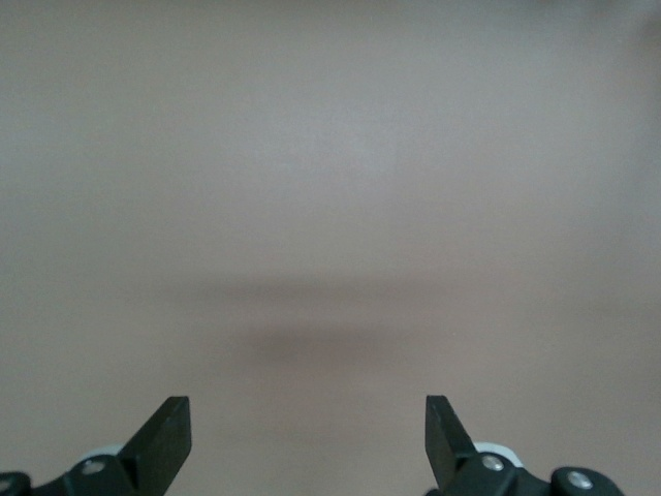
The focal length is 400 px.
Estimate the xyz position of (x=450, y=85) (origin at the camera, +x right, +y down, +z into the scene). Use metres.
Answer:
(0.160, -0.228, 0.543)

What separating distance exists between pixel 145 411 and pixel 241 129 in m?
0.427

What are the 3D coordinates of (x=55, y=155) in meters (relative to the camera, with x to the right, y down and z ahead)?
(-0.375, -0.131, 0.535)

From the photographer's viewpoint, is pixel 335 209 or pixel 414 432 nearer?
pixel 335 209

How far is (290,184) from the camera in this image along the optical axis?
550 mm

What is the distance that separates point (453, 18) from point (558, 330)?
0.466m

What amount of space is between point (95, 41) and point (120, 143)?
0.434 feet

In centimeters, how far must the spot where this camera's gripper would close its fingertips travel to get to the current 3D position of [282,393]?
44.8

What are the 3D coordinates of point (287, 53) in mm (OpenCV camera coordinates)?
(-61, -266, 531)

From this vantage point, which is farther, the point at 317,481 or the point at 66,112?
the point at 317,481

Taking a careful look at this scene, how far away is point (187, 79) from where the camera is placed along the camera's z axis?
0.530 metres

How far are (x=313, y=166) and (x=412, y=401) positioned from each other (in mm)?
370

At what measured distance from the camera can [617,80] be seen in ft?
1.803

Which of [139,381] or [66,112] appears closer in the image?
[66,112]

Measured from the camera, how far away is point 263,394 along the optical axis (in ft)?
1.912

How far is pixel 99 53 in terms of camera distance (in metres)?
0.523

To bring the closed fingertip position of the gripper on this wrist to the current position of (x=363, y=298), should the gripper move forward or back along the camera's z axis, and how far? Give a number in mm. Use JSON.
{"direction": "forward", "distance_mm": 408}

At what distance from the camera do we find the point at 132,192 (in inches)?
21.42

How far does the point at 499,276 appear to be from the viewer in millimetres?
575

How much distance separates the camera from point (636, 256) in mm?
579

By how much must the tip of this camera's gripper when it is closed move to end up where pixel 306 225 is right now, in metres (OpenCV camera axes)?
(-0.028, -0.099, 0.393)

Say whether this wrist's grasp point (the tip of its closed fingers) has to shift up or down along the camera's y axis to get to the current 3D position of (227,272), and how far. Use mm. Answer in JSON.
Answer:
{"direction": "up", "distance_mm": 35}

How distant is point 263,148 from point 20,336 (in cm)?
43.5

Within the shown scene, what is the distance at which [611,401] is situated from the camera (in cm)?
60.4

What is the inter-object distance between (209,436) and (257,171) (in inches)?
15.48
